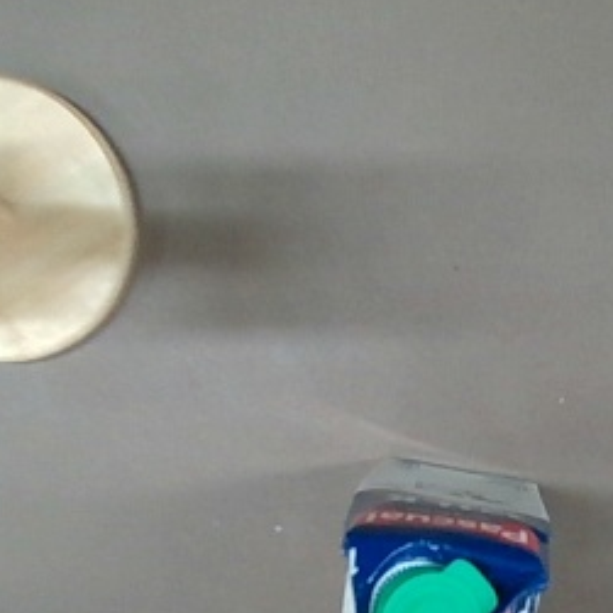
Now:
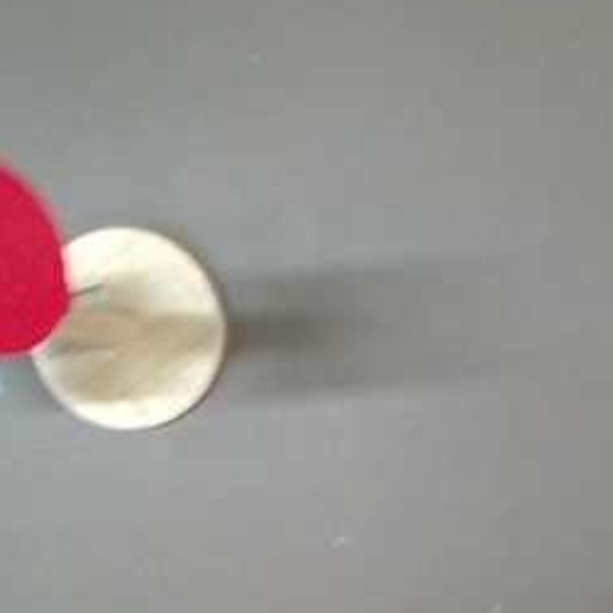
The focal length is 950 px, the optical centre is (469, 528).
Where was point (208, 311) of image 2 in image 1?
[113, 206]
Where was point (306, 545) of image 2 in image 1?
[231, 531]
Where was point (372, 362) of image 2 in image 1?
[333, 295]
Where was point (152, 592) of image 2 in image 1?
[21, 580]
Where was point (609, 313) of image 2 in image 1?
out of view
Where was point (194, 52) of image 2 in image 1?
out of view
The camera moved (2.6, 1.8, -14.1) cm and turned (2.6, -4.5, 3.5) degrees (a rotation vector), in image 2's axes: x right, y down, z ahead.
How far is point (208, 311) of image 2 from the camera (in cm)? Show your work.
In image 1: (113, 206)
Lens distortion: small
Corrected for the turn = (113, 206) rotated by (-2.6, 4.5, -3.5) degrees = (183, 280)
Parallax in y = 280 - 311 = -31 px
Pixels from centre = 280 - 528 = -248 px
Depth = (focal length * move down - pixels from centre * move ahead) / parallax = (950 * 1.8 - (-248) * (-14.1)) / (-31) = (1710 - 3496.8) / (-31) = -1786.8 / (-31) = 57.6 cm
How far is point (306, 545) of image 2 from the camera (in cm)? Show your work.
In image 1: (231, 531)
Lens distortion: small
Corrected for the turn = (231, 531) rotated by (-2.6, 4.5, -3.5) degrees = (311, 586)
Parallax in y = 586 - 545 = 41 px
Pixels from centre = 586 - 528 = 58 px
Depth = (focal length * move down - pixels from centre * move ahead) / parallax = (950 * 1.8 - 58 * (-14.1)) / 41 = (1710 - (-817.8)) / 41 = 2527.8 / 41 = 61.7 cm
